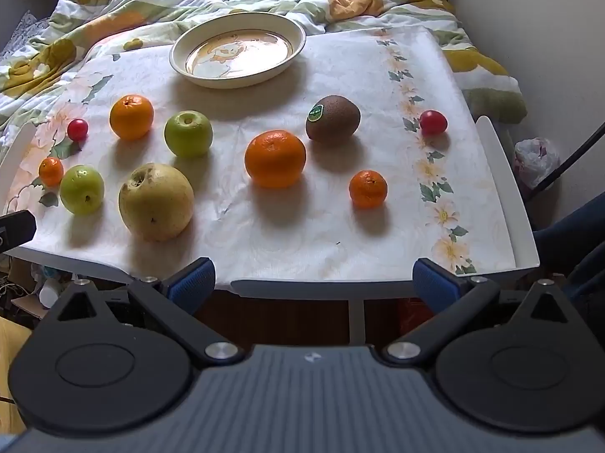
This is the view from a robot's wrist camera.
[request] Work out which of the kiwi near (333, 118) and the white oval bowl near (276, 24) is closer to the camera.
[reply] the kiwi
[request] The kiwi near (333, 118): how wide?
[reply] 0.048 m
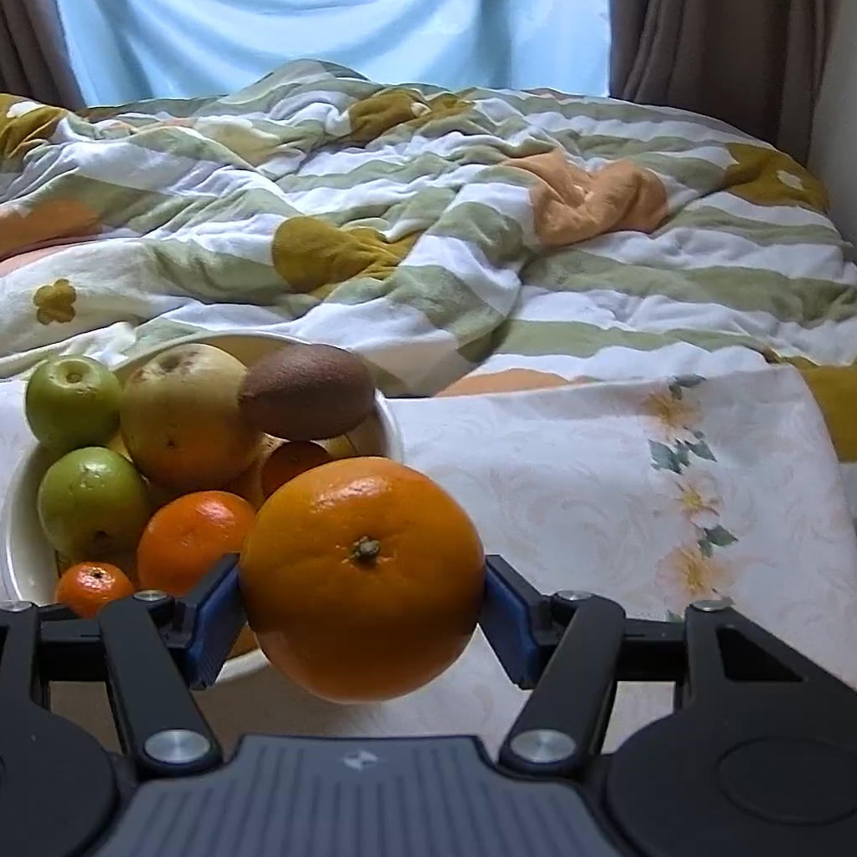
[request] The brown kiwi near (304, 393): how wide?
[reply] 0.039 m
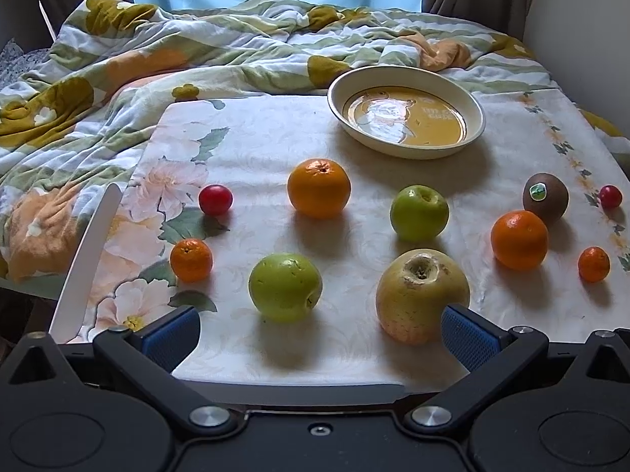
[request] The orange near (318, 187): how wide?
[reply] 0.055 m
